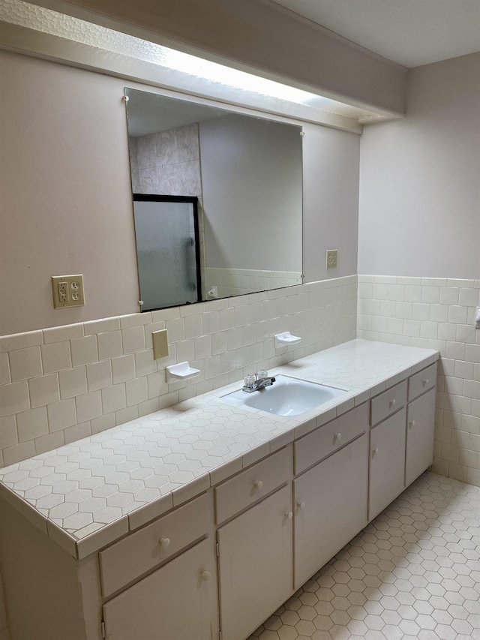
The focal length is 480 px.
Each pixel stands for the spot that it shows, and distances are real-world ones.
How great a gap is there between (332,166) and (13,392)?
2.21 metres

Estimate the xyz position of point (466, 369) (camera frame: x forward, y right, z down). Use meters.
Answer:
(2.91, 1.36, 0.30)

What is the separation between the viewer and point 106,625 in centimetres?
136

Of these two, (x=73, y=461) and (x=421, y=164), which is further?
(x=421, y=164)

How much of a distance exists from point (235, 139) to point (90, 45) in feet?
2.78

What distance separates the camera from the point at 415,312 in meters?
3.07

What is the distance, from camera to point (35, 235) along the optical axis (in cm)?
166

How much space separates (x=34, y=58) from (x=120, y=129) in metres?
0.37

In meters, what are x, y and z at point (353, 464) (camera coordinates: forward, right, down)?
(2.32, 0.55, 0.69)

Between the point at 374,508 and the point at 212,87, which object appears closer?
the point at 212,87

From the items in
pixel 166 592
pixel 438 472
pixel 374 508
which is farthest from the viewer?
pixel 438 472

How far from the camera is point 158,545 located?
145 cm

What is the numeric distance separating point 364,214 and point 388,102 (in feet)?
2.33

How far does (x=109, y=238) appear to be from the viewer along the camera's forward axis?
6.14 ft

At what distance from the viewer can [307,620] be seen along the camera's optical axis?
2.04 m

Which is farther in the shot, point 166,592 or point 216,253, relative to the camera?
point 216,253

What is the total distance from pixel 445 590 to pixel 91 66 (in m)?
2.61

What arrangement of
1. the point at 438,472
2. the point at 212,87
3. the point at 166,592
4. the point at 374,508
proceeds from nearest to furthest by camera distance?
the point at 166,592
the point at 212,87
the point at 374,508
the point at 438,472

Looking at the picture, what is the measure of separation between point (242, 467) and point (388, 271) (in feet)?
6.36

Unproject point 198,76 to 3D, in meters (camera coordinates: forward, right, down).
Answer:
(2.08, -0.18, -1.04)

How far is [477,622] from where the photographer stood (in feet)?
6.59

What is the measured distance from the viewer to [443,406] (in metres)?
3.04

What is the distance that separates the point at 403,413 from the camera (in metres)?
2.69
